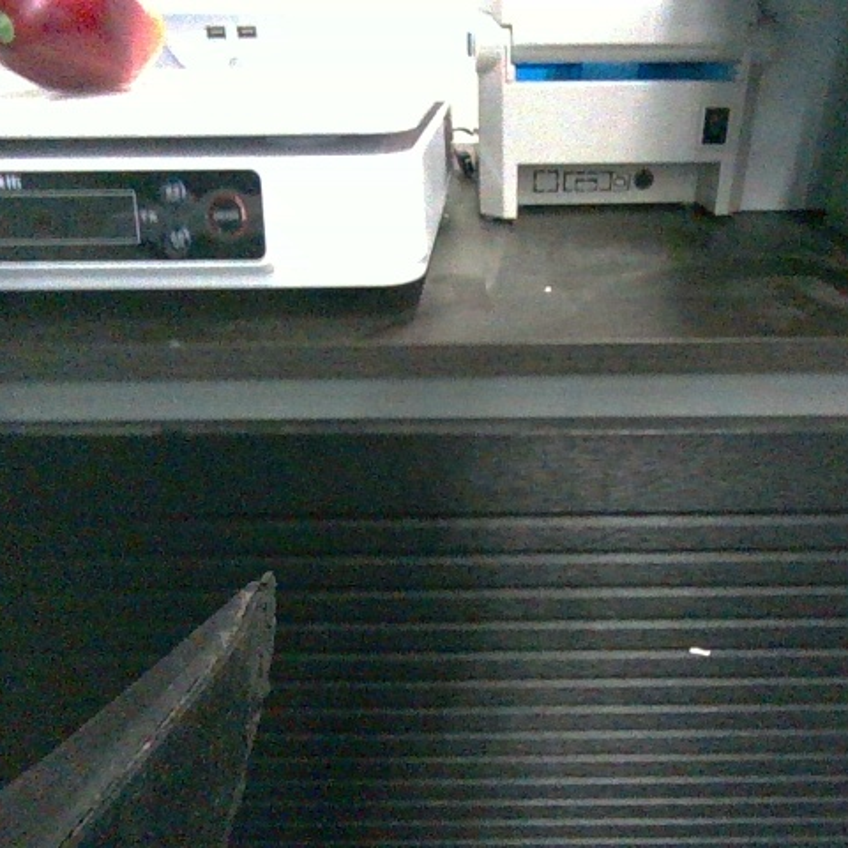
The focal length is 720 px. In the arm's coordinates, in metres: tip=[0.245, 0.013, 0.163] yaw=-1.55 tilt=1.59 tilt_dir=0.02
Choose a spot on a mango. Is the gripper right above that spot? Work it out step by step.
Mango: pixel (64, 39)
Where the gripper would land: (540, 797)
Error right in the image ~ -0.194 m
Error up in the image ~ 0.270 m
Image right, in the arm's axes = (cos(yaw), sin(yaw)) = (cos(-1.55), sin(-1.55)) = (0.021, -1.000)
Image up, in the arm's axes = (-sin(yaw), cos(yaw)) = (1.000, 0.021)
Move = error right * image right + error up * image up = -0.194 * (0.021, -1.000) + 0.270 * (1.000, 0.021) = (0.266, 0.200) m
Goal = tip + move = (0.245, 0.013) + (0.266, 0.200) = (0.511, 0.213) m
Length of the move = sqrt(0.266**2 + 0.200**2) = 0.333 m
Lined up (within 0.02 m)? 0.333 >= 0.02, so no
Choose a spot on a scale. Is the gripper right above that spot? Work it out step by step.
Scale: pixel (181, 159)
Where the gripper would land: (540, 797)
Error right in the image ~ -0.132 m
Error up in the image ~ 0.218 m
Image right, in the arm's axes = (cos(yaw), sin(yaw)) = (cos(-1.55), sin(-1.55)) = (0.021, -1.000)
Image up, in the arm's axes = (-sin(yaw), cos(yaw)) = (1.000, 0.021)
Move = error right * image right + error up * image up = -0.132 * (0.021, -1.000) + 0.218 * (1.000, 0.021) = (0.215, 0.137) m
Goal = tip + move = (0.245, 0.013) + (0.215, 0.137) = (0.460, 0.150) m
Length of the move = sqrt(0.215**2 + 0.137**2) = 0.255 m
Lined up (within 0.02 m)? 0.255 >= 0.02, so no
